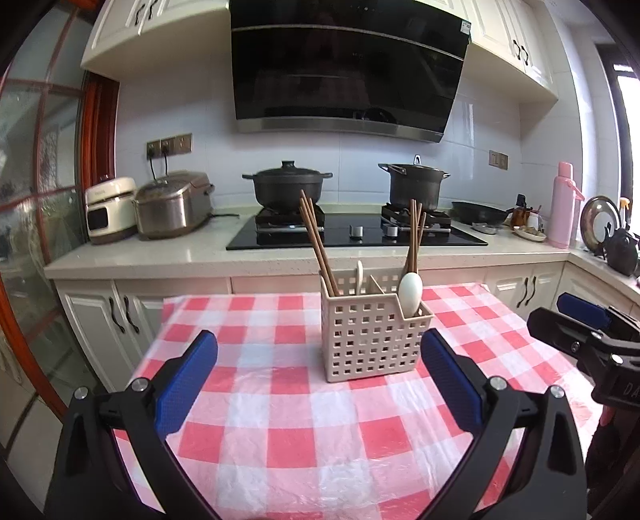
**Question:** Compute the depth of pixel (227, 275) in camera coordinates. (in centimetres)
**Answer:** 54.1 cm

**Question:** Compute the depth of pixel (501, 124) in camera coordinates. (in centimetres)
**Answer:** 100.8 cm

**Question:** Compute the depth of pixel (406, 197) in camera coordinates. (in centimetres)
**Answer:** 79.3 cm

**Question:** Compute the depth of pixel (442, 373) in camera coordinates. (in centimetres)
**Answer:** 8.3 cm

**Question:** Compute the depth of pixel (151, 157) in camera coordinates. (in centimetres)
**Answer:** 91.1 cm

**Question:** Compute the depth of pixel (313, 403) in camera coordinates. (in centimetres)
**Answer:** 29.6 cm

